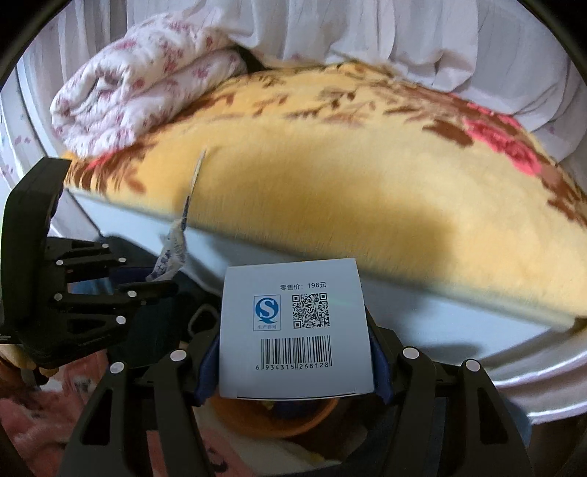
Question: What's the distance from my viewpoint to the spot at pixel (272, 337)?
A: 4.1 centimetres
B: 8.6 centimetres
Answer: B

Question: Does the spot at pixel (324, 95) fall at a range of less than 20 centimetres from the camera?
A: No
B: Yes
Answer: A

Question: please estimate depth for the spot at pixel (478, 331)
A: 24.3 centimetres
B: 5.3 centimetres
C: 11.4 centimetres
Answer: A

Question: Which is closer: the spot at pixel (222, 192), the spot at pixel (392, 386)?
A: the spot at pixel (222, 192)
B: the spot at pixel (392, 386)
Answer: B

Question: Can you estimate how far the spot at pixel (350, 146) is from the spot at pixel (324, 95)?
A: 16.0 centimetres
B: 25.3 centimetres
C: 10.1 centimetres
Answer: B

